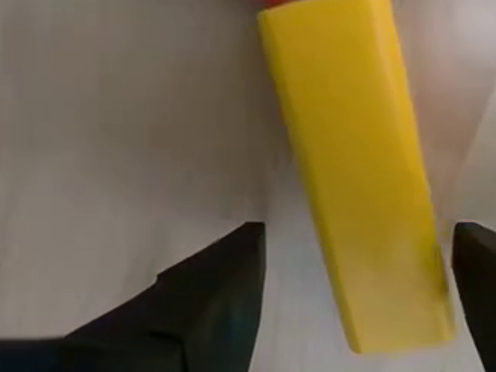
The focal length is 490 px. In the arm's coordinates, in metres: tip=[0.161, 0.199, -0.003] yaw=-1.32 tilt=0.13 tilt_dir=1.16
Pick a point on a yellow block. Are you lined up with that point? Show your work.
Yellow block: at (354, 159)
Where the gripper would land: (366, 238)
Gap right in the picture ≈ -0.003 m
Gap up in the picture ≈ 0.022 m
Picture right, in the arm's axes = (cos(yaw), sin(yaw)) = (cos(-1.32), sin(-1.32)) = (0.248, -0.969)
Picture up, in the arm's axes = (-sin(yaw), cos(yaw)) = (0.969, 0.248)
Move = gap right × picture right + gap up × picture up = -0.003 × (0.248, -0.969) + 0.022 × (0.969, 0.248) = (0.021, 0.008) m
New position = tip + move = (0.161, 0.199) + (0.021, 0.008) = (0.182, 0.207) m
Distance to move = √(0.021² + 0.008²) = 0.022 m
Lined up (within 0.02 m)? 0.022 ≥ 0.02, so no
